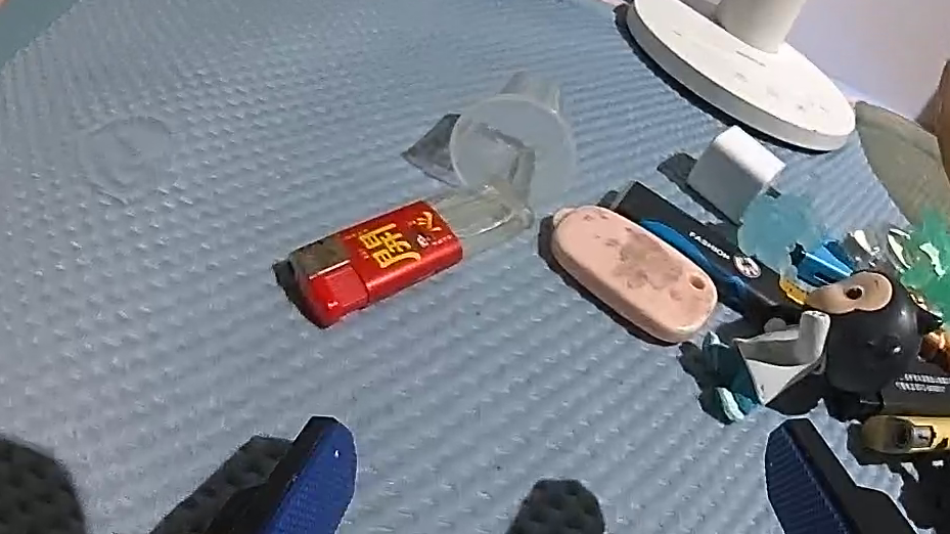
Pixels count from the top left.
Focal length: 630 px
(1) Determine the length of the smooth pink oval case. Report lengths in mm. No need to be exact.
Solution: 59
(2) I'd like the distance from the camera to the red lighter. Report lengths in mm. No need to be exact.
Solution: 156
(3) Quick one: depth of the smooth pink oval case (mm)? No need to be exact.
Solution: 187
